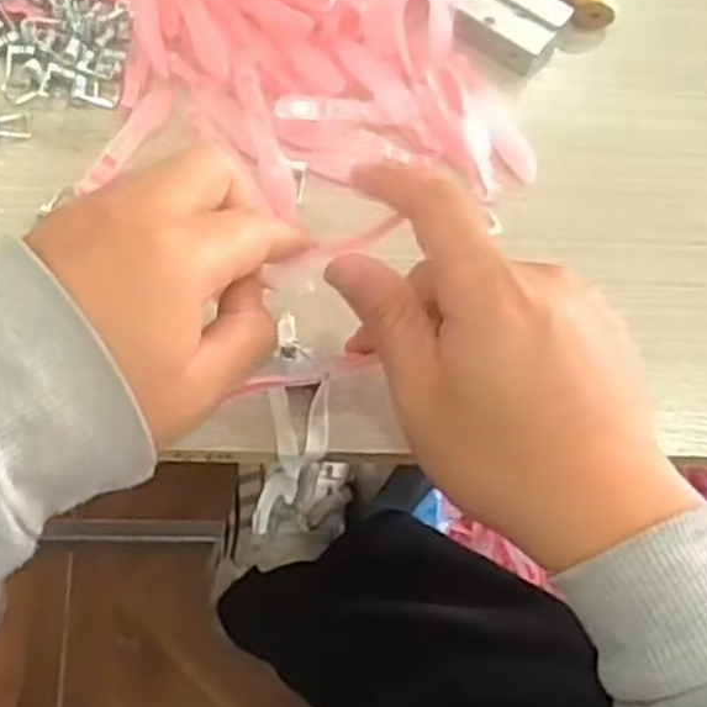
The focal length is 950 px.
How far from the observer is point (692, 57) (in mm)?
543

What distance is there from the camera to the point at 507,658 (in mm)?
512

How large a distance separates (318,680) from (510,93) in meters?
0.41

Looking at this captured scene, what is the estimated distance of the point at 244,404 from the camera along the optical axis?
0.41 metres

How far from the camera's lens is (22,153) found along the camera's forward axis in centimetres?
44.5

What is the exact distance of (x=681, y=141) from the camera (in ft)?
1.69

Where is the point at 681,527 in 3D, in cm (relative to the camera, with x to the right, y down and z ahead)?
(10.3, 5.5, 31.9)

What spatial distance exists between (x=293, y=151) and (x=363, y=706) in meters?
0.36

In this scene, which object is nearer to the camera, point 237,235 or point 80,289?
point 80,289

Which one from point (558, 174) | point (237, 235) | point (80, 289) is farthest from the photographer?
point (558, 174)

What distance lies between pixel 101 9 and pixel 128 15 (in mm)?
15

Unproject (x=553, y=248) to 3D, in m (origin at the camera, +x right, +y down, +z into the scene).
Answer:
(0.094, -0.050, 0.473)

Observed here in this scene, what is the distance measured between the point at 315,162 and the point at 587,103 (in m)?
0.15

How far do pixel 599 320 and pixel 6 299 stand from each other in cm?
20.4

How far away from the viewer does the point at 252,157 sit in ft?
1.49

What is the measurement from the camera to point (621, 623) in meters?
0.32

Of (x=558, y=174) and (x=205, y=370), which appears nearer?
(x=205, y=370)

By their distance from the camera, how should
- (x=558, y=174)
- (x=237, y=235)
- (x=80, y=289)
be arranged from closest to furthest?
(x=80, y=289) < (x=237, y=235) < (x=558, y=174)

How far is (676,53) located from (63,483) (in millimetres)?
416

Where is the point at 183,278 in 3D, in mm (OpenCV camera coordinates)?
(-55, -24, 298)

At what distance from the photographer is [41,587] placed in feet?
3.55

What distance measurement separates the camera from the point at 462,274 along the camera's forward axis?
330 millimetres
